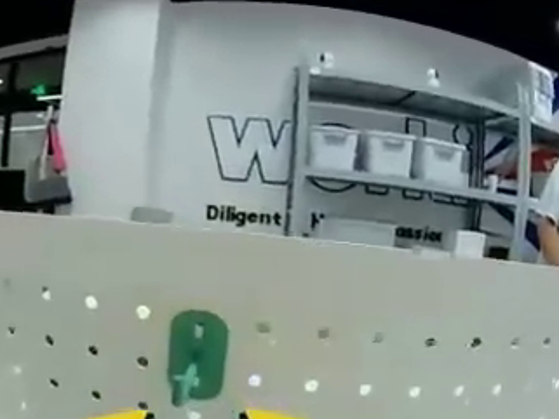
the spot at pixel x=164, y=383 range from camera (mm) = 150
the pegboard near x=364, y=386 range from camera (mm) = 151
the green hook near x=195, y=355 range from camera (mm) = 148
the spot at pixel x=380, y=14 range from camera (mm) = 2560
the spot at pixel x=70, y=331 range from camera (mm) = 148
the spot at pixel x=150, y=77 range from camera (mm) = 2253
